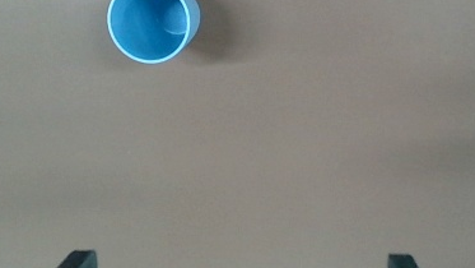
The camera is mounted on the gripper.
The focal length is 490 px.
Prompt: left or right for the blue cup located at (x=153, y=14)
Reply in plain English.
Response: With the gripper as reference, the blue cup located at (x=153, y=14) sits to the left.

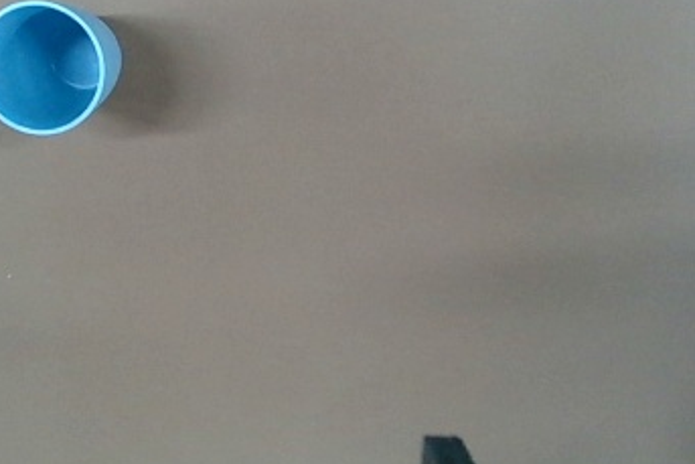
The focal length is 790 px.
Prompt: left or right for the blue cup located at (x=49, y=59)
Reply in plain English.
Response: With the gripper as reference, the blue cup located at (x=49, y=59) sits to the left.

